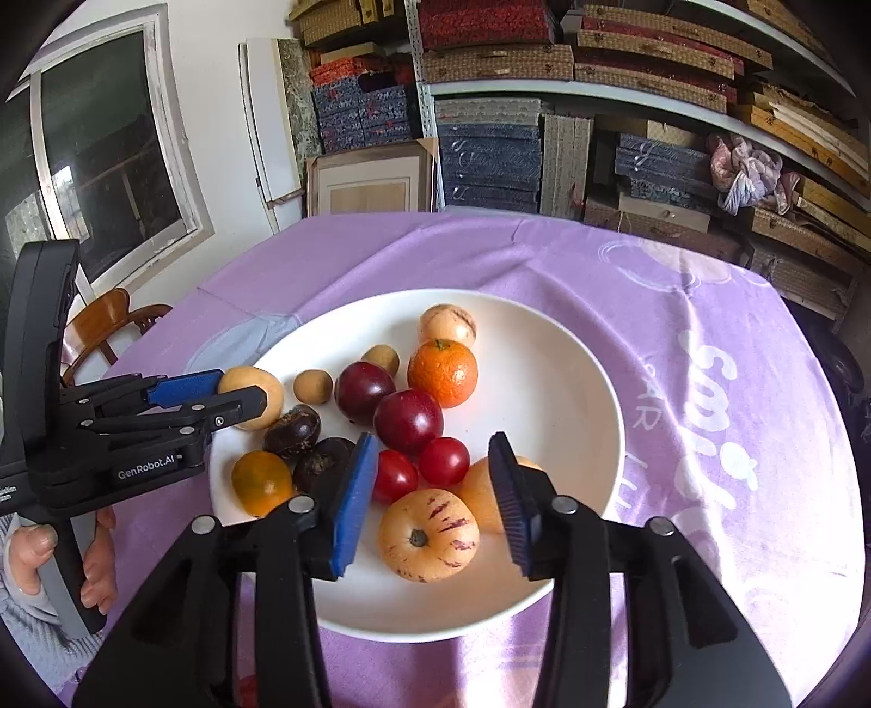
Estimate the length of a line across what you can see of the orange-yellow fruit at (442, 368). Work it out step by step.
Actual size: about 4.3 cm
Edge pixels: (416, 352), (473, 389)
Size in the image = sqrt((473 - 416)^2 + (389 - 352)^2) = 68 px
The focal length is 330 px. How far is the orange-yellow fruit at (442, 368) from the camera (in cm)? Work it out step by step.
Distance from the camera = focal length * actual size / size in the image = 330 * 4.3 / 68 = 20.9 cm
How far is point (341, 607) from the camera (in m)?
0.117
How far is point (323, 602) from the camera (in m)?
0.119
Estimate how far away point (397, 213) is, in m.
0.583
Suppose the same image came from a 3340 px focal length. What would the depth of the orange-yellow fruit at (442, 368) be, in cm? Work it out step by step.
Distance from the camera = focal length * actual size / size in the image = 3340 * 4.3 / 68 = 211.2 cm
